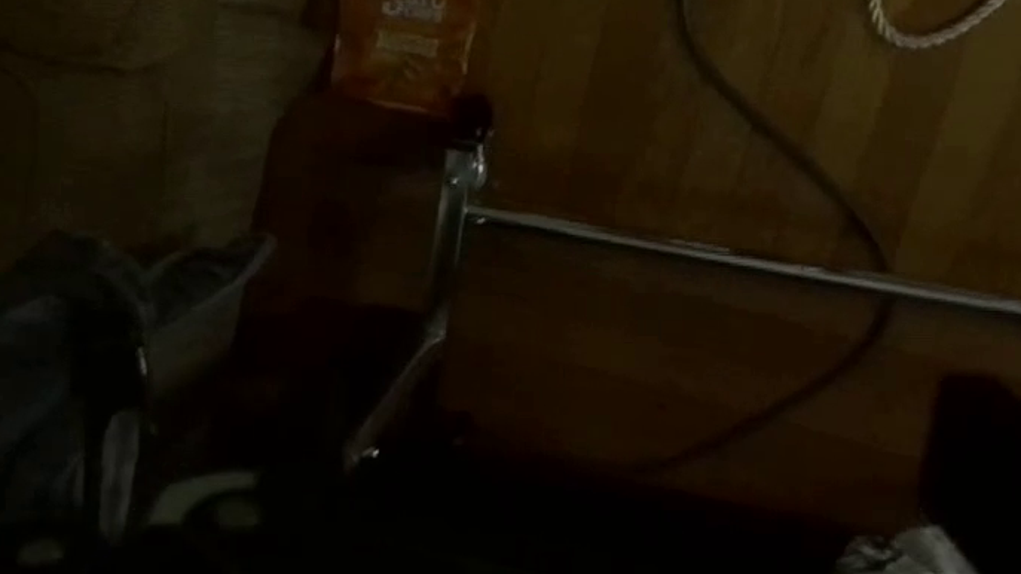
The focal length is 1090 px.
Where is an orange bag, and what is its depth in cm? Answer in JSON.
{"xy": [409, 33], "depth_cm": 101.3}
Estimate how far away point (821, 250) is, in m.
1.004
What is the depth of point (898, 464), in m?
1.041
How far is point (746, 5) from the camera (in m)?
0.962
